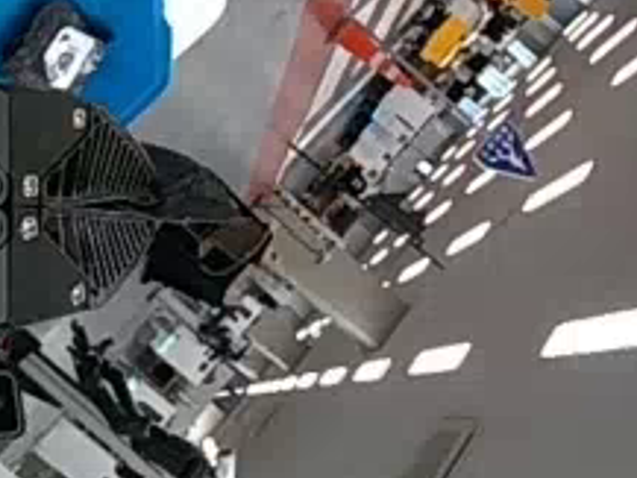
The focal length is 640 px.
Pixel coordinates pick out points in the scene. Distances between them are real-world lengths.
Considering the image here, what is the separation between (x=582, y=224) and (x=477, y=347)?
1349mm

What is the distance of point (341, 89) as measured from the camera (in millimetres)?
7068

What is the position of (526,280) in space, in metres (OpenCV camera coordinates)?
(1.779, 0.347, 5.343)

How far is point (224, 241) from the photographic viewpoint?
180.49 inches

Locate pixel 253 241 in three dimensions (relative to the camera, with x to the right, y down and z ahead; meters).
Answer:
(-0.458, 0.015, 4.636)

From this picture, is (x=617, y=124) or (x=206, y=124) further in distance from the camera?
(x=617, y=124)

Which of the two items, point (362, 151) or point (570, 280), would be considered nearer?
point (570, 280)

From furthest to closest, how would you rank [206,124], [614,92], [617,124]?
1. [614,92]
2. [617,124]
3. [206,124]

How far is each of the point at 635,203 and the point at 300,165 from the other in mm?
4744

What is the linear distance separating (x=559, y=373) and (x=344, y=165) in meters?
6.510

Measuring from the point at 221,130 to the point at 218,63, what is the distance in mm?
1057

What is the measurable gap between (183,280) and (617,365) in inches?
118.54

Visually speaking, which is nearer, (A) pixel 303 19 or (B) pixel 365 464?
(A) pixel 303 19

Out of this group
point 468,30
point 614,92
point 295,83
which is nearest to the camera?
point 295,83

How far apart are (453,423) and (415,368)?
145.5 cm

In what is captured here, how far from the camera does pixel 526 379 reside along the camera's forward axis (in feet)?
13.615

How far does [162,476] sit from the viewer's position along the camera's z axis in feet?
8.565

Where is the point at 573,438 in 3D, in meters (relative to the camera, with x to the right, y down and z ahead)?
(1.321, 1.030, 3.253)

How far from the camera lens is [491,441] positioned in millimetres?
4018

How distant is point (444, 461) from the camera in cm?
433.5

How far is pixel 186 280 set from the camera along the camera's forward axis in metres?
4.785

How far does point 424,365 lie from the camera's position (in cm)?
594.9

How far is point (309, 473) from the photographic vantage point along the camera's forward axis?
6.395m
